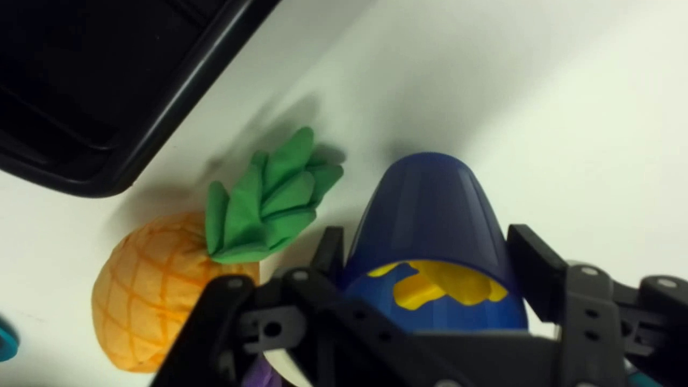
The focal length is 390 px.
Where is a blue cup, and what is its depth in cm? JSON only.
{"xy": [430, 214], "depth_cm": 14.7}
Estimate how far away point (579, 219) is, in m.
0.238
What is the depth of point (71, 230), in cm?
26.9
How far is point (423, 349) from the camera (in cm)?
7.9
